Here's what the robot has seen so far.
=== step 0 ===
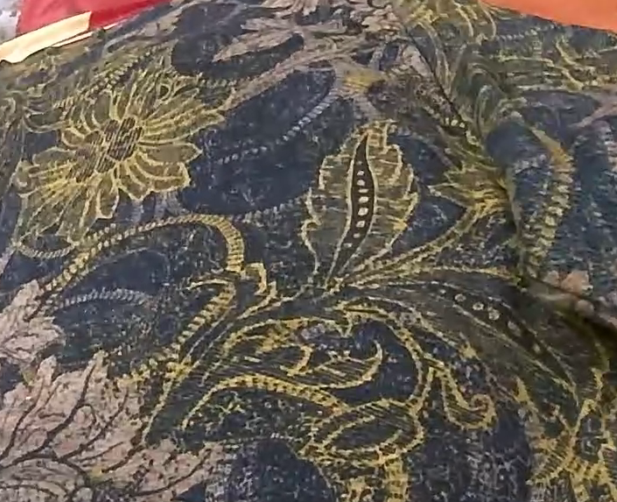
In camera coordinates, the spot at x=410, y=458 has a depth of 4 inches.
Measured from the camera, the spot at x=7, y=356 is 6 inches away.
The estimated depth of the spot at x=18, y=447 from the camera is 5 inches.
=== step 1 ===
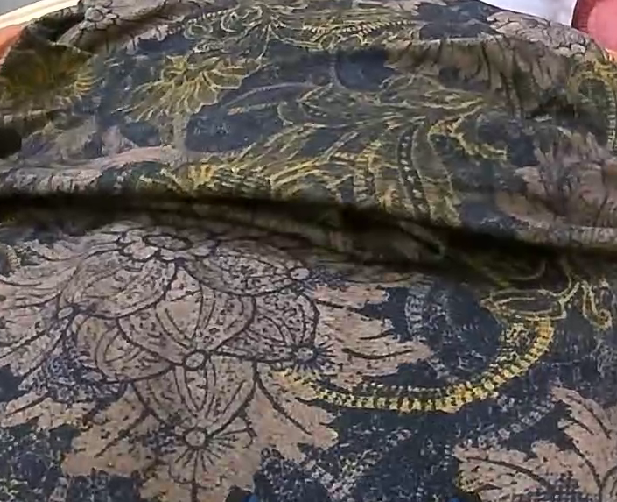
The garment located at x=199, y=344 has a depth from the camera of 6 inches.
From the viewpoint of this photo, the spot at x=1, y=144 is 10 inches away.
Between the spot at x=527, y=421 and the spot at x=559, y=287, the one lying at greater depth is the spot at x=559, y=287.
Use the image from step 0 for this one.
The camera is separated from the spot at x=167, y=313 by 6 inches.
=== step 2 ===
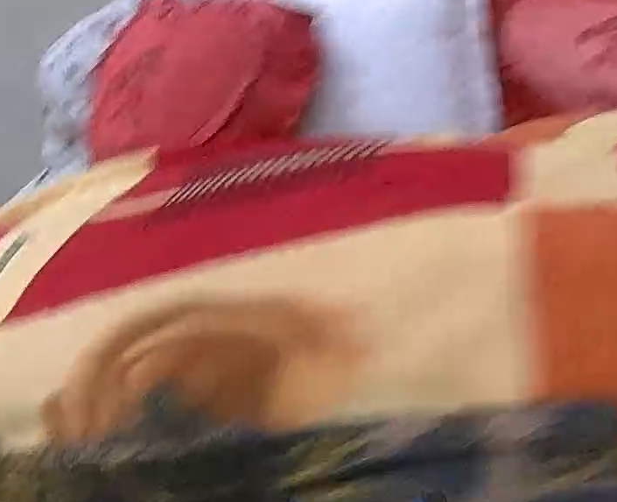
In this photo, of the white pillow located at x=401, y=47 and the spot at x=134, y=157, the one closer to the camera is the spot at x=134, y=157.
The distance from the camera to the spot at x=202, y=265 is 10 inches.
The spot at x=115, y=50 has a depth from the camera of 31 inches.
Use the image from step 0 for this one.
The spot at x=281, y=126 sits 7 inches from the camera.
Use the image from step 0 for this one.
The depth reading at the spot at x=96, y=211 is 8 inches.
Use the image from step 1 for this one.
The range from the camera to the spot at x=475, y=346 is 6 inches.
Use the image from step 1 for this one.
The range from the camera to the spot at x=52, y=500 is 4 inches.
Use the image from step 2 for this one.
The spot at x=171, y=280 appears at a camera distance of 10 inches.
